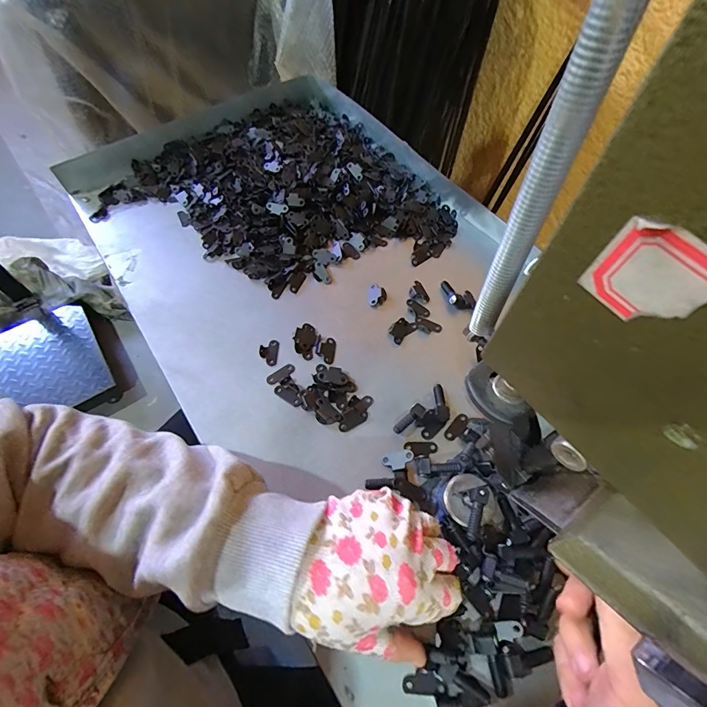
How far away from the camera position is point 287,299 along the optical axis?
1.400 feet

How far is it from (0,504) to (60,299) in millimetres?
1427

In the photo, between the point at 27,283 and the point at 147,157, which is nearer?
the point at 147,157

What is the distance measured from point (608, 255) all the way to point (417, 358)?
1.029 feet

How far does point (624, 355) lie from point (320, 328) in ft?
1.109

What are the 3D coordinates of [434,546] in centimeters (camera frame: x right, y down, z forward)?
(5.0, 12.0, 24.0)

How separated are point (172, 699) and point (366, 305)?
0.353 m

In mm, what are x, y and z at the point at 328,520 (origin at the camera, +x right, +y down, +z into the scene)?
(-16, 103, 239)

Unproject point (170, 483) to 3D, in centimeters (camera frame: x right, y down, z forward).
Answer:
(-11.3, 8.1, 24.0)

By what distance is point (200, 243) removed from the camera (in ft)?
1.542

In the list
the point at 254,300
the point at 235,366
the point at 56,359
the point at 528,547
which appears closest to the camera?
the point at 528,547

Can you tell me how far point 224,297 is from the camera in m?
0.429

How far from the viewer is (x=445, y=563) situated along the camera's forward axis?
0.242 meters

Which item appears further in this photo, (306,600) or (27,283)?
(27,283)

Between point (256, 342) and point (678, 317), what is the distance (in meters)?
0.368

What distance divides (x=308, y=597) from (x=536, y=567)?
18.0 cm

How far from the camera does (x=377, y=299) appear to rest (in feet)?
1.372

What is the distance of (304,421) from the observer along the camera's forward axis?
1.165 feet

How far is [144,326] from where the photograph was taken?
41.0 centimetres

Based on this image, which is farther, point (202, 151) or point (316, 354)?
point (202, 151)

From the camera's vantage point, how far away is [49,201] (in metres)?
1.744

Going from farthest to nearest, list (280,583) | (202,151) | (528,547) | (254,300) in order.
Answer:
1. (202,151)
2. (254,300)
3. (528,547)
4. (280,583)

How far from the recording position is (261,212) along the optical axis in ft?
1.546
